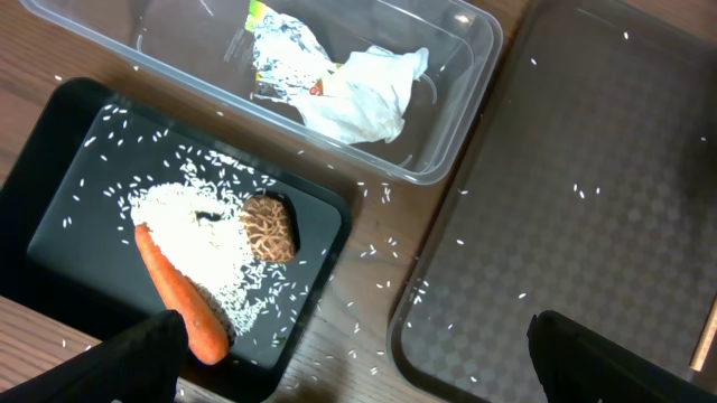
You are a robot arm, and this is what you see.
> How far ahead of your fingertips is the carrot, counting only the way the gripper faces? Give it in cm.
17.0 cm
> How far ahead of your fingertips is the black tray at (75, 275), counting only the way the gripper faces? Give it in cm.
19.4 cm
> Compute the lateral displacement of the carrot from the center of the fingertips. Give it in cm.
left: 15.3 cm
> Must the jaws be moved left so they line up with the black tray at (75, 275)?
yes
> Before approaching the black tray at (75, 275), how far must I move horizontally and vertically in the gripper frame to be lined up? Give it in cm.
left: 26.1 cm, then down: 13.3 cm
